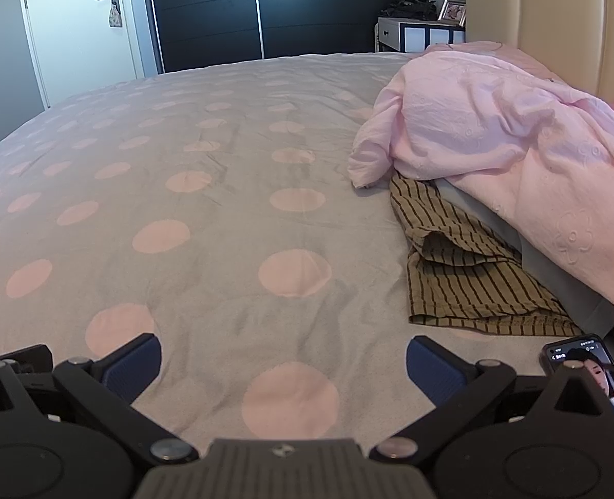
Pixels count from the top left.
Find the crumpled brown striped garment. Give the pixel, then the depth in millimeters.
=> (461, 270), 367 mm
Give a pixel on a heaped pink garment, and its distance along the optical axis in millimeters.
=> (522, 156), 365 mm
